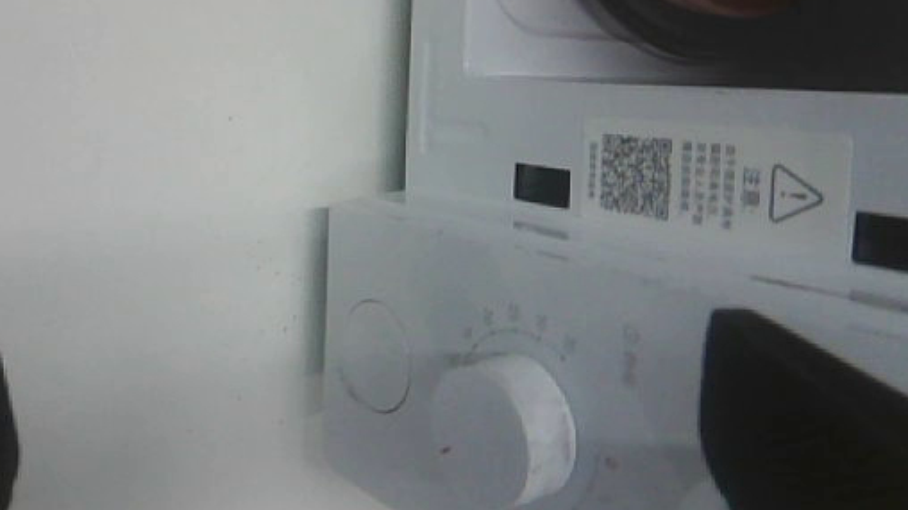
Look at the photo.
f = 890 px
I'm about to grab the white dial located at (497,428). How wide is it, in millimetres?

Somewhere near 38 millimetres.

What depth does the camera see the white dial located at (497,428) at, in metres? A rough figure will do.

0.22 metres.

